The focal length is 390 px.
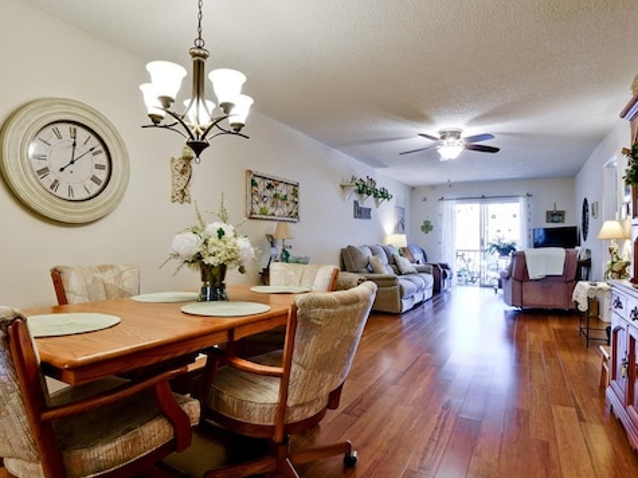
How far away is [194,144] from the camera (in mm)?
2104

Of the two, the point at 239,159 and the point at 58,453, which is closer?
the point at 58,453

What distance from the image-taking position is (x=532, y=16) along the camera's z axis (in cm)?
233

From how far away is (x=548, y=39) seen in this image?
2.59 m

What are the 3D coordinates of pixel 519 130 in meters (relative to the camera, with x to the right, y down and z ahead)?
(2.51, -1.35, 4.73)

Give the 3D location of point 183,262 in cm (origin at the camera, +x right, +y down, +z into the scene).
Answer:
(-68, 12, 199)

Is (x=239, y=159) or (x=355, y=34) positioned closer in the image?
(x=355, y=34)

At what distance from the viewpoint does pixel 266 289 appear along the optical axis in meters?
2.55

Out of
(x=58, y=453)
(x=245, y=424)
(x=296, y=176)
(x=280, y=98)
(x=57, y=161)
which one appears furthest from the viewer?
(x=296, y=176)

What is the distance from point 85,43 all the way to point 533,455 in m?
3.64

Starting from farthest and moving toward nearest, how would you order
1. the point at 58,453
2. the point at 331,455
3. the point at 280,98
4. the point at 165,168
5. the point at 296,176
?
the point at 296,176 → the point at 280,98 → the point at 165,168 → the point at 331,455 → the point at 58,453

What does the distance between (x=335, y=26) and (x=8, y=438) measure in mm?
2548

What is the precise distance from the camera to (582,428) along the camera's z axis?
6.99 feet

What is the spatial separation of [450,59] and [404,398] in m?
2.50

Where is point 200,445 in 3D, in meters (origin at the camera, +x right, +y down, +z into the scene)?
(-0.62, 1.09, 2.07)

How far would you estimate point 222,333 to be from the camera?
60.4 inches

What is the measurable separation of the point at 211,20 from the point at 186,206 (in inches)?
58.8

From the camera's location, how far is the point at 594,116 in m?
4.11

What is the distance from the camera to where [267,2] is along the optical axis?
7.39 ft

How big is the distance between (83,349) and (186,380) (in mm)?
1150

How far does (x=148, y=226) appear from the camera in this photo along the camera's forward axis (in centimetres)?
307

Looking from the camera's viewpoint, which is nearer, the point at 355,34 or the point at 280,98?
the point at 355,34

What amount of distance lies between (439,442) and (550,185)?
26.8ft
